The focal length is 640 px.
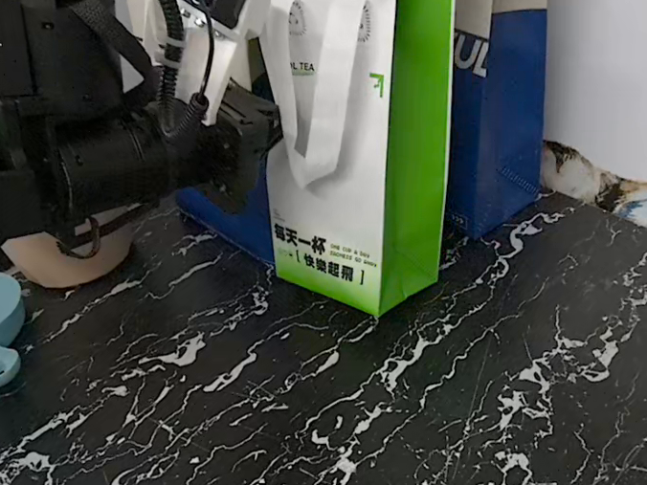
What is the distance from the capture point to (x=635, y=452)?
42.8 centimetres

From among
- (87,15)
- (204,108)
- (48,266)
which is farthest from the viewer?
(48,266)

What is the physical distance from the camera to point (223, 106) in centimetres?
47.0

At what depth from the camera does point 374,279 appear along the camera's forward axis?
0.530 metres

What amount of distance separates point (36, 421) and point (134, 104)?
28.4 cm

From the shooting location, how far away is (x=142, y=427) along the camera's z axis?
53.1 cm

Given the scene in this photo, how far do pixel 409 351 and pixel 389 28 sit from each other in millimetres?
246

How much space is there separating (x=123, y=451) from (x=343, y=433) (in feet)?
0.555

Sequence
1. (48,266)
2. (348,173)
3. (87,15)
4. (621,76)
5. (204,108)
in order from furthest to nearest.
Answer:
(48,266) > (621,76) > (348,173) > (204,108) > (87,15)

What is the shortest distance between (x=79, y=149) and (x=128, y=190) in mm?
34

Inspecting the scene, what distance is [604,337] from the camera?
0.517 metres

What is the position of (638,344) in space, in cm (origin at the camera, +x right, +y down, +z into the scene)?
(26.9, 8.1, 50.6)

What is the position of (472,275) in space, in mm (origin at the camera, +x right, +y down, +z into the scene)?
(145, 31, 606)

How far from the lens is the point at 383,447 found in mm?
473

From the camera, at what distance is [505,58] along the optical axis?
57.4 centimetres

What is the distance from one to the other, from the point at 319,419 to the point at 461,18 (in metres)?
0.338

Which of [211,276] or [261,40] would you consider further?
[211,276]

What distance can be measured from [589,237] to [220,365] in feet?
1.232

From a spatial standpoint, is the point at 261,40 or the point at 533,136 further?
the point at 533,136

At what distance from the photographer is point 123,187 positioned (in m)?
0.408

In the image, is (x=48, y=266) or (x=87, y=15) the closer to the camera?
(x=87, y=15)

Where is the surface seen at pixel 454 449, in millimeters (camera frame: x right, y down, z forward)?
(98, 145, 459)

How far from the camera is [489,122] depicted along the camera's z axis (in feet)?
1.931
